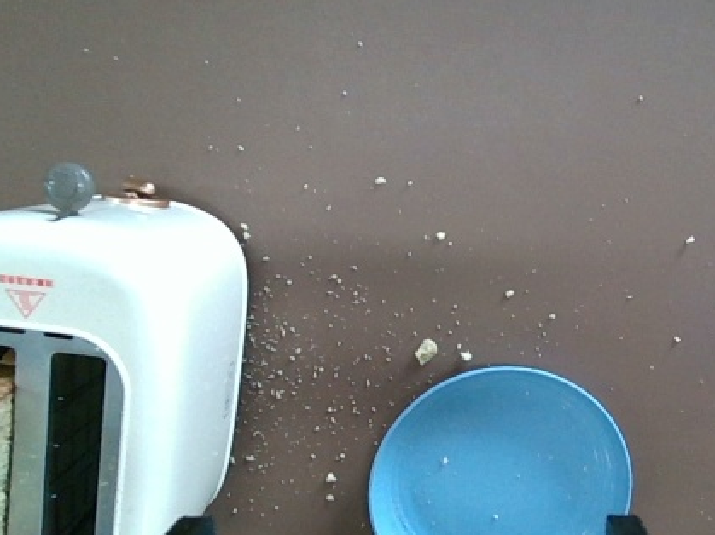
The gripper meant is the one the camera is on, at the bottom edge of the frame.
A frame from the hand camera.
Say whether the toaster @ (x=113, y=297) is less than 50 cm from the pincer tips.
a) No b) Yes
b)
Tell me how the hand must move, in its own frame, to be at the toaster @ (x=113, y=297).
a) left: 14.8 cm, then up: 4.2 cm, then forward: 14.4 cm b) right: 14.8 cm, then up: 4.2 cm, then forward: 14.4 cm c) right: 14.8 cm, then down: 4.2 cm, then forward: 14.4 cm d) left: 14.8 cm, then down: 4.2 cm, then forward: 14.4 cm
a)
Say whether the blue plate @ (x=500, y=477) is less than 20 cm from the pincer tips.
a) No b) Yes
a)
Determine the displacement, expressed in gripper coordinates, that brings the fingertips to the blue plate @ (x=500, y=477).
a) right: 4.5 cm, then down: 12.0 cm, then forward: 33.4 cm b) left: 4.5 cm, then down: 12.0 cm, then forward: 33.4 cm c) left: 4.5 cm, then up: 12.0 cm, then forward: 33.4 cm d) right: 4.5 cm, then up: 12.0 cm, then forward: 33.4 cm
a)
